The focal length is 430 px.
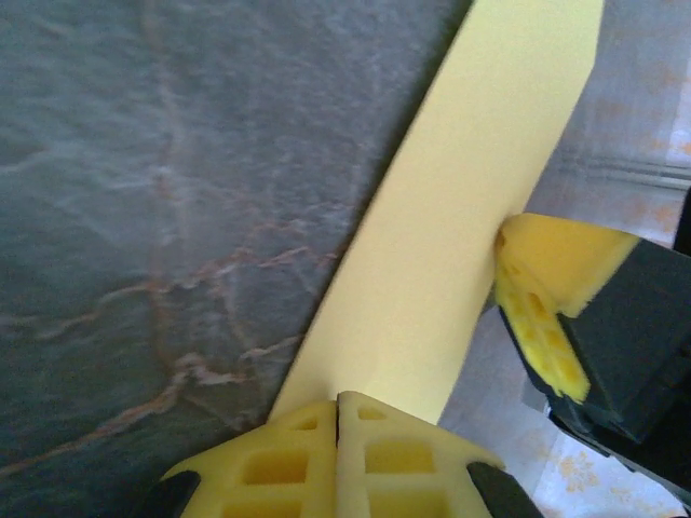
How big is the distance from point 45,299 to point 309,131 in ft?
0.144

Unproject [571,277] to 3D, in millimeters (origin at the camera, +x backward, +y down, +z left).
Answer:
(-134, 6, -73)

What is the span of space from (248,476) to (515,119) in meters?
0.123

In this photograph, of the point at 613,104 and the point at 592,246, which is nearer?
the point at 592,246

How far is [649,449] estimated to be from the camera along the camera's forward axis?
13.1 cm

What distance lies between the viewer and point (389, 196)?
8.9cm

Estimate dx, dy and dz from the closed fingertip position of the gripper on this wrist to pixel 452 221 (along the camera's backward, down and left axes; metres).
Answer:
(-0.027, -0.046, -0.031)

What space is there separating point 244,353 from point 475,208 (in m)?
0.088

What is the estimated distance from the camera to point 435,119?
0.094 m

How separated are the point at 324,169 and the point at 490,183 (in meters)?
0.078

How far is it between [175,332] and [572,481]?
2.358 ft

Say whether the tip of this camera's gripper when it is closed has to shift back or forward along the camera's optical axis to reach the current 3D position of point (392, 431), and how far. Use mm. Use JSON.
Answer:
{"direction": "back", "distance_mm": 21}

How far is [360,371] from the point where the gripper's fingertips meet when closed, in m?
0.014

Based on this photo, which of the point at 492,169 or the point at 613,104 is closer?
the point at 492,169

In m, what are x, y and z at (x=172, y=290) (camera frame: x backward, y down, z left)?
(-0.058, 0.004, 0.023)

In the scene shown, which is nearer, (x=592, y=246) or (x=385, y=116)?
(x=385, y=116)

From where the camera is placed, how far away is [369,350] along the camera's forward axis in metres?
0.105

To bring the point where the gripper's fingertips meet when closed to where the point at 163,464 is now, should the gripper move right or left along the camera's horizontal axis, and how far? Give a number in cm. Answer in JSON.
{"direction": "left", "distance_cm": 2.9}

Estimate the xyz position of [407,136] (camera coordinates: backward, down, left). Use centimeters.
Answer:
(-8.8, -2.6, -1.4)

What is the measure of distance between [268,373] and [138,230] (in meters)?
0.038

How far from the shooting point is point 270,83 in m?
0.061

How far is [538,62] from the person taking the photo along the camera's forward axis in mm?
133

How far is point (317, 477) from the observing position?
0.198 ft

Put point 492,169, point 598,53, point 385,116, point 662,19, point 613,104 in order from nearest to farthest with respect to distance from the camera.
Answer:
1. point 385,116
2. point 492,169
3. point 598,53
4. point 613,104
5. point 662,19

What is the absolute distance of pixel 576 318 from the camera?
0.430ft

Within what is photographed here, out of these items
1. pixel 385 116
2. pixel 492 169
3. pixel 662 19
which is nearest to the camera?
pixel 385 116

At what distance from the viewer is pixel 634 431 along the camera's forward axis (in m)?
0.133
